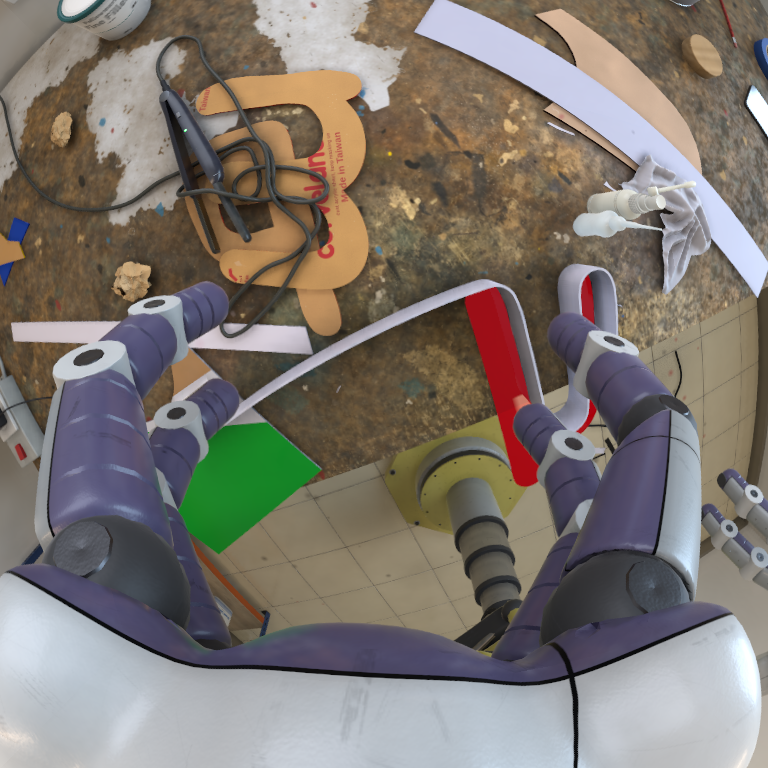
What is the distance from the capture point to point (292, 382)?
0.506 meters

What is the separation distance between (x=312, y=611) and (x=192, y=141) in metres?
2.089

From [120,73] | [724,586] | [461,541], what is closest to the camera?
[120,73]

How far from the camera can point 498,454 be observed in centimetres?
128.6

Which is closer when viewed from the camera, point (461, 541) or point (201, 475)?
point (201, 475)

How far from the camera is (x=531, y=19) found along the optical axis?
32.1 cm

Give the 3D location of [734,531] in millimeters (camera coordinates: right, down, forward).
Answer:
(388, 163, 271)

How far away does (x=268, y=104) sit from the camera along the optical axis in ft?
1.213

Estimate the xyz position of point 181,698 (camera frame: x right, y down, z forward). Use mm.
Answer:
(-24, 37, 29)

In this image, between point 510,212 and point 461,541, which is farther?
point 461,541

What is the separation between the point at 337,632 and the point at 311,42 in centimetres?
56.4

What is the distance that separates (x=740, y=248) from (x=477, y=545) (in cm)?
95.8

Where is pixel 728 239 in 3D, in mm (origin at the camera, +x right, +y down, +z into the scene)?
(569, -239, 413)

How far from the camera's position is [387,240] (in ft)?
1.449

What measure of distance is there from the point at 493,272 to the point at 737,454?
220.0 centimetres

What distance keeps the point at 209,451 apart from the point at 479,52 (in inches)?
26.88

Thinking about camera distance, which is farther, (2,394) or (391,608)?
(391,608)

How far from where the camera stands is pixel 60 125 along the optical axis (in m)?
0.327

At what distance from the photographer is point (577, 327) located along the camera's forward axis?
0.167m

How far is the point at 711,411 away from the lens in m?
1.375

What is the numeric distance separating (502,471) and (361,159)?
1.127 m

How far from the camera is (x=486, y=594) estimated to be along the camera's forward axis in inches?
33.54

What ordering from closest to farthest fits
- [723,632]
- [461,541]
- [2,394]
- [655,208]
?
[723,632] < [655,208] < [2,394] < [461,541]
